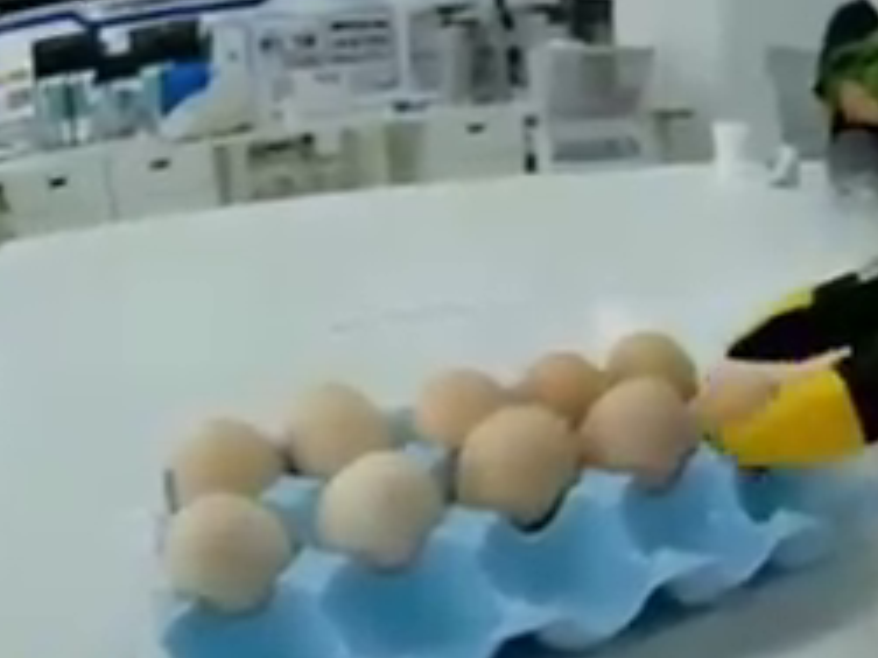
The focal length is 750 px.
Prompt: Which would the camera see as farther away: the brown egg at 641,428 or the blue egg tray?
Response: The brown egg.

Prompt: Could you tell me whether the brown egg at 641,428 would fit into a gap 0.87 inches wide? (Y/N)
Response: N.

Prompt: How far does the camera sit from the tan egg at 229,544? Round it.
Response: Roughly 8 inches.

